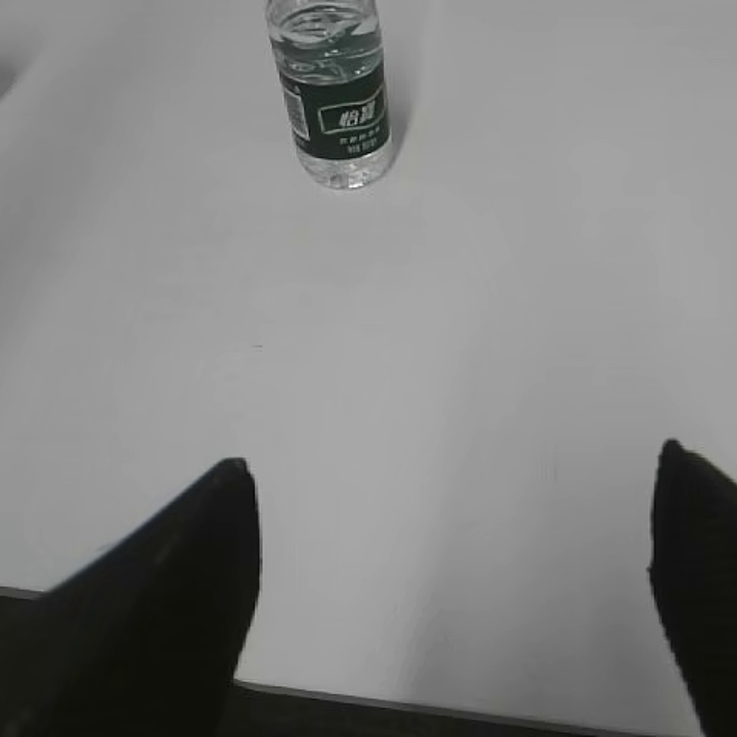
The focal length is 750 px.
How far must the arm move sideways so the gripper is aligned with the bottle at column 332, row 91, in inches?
Something like 2.4 in to the left.

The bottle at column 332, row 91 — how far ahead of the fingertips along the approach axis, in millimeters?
About 339 mm, forward only.

